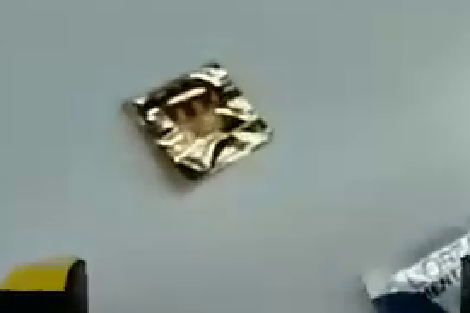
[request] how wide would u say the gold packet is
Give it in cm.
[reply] Best guess: 6.0cm.
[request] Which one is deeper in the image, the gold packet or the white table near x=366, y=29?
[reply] That would be the white table.
